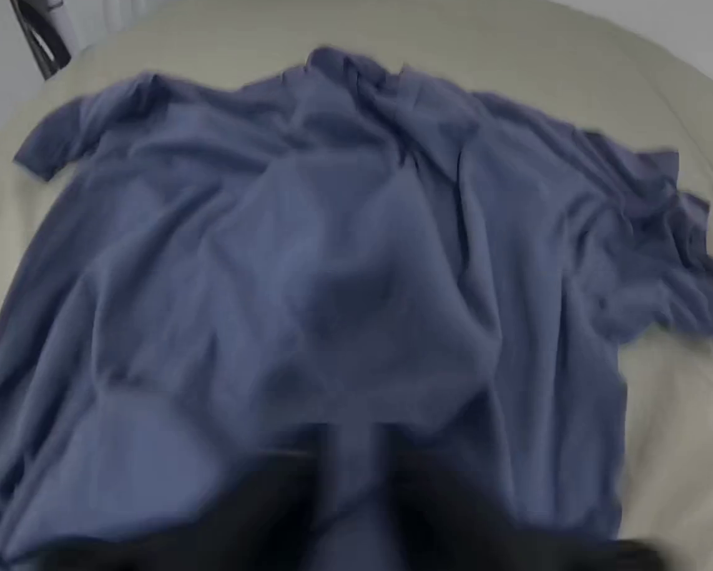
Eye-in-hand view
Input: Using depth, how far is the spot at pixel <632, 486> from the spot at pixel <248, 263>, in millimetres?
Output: 224 millimetres
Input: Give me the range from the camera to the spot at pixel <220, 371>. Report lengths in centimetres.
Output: 15.3 centimetres
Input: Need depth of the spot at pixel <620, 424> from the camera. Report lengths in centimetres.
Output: 13.3 centimetres
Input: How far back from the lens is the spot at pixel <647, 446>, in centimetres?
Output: 12.9 centimetres
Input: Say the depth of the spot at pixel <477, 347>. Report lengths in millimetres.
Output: 150 millimetres
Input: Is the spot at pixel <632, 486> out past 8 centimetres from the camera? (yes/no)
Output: yes
